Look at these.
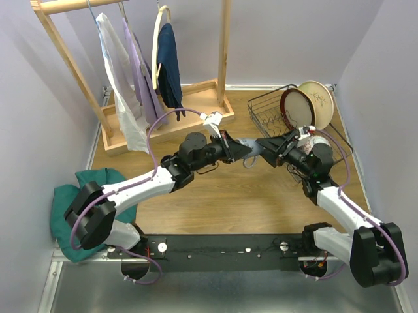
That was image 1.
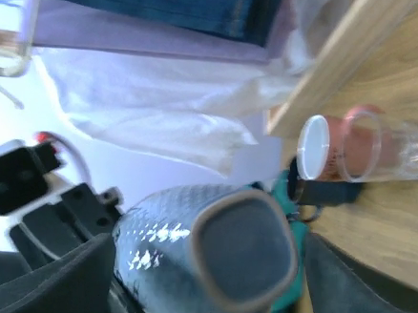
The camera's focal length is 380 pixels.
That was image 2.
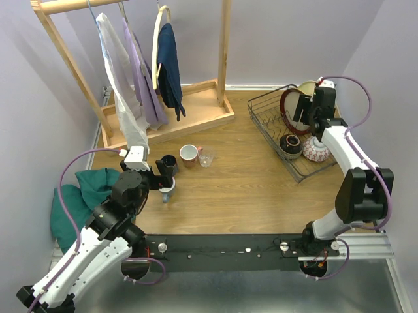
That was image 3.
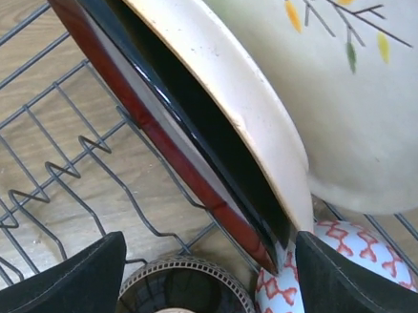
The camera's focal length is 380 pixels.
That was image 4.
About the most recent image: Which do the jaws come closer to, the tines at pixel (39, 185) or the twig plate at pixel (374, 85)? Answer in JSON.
{"value": "twig plate"}
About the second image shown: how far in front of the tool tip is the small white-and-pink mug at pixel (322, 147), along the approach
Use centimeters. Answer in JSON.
{"value_cm": 19.3}
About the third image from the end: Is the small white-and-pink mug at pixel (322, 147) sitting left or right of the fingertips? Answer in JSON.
{"value": "right"}
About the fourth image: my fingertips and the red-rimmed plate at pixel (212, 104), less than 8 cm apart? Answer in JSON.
{"value": true}
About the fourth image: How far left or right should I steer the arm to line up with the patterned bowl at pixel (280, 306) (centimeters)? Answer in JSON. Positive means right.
{"right_cm": 4.3}
